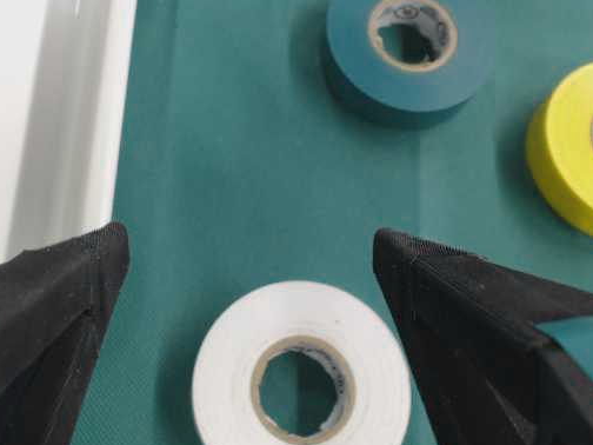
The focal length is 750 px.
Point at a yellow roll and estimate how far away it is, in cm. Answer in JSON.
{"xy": [578, 181], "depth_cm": 29.2}
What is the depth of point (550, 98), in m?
0.305
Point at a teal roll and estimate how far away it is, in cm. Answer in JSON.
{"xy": [390, 90], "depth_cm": 29.8}
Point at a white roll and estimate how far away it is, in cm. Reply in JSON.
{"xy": [314, 319], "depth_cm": 26.4}
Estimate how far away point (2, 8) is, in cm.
30.5
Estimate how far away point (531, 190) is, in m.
0.310
